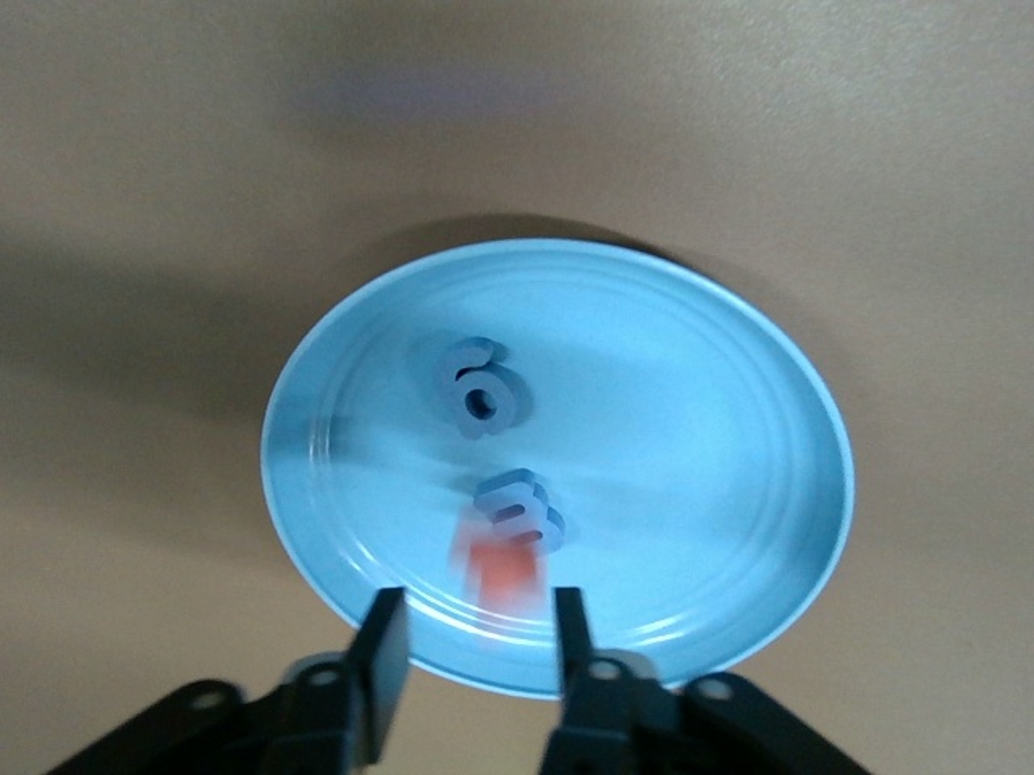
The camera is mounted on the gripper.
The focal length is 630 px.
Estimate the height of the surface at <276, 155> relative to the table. ~0 mm
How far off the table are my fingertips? ~76 mm
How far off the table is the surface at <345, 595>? ~22 mm
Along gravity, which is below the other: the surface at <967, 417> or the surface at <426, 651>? The surface at <967, 417>
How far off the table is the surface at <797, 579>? ~20 mm
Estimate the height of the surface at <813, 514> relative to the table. ~17 mm
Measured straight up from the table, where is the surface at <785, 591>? ~19 mm
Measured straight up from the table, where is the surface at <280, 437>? ~23 mm
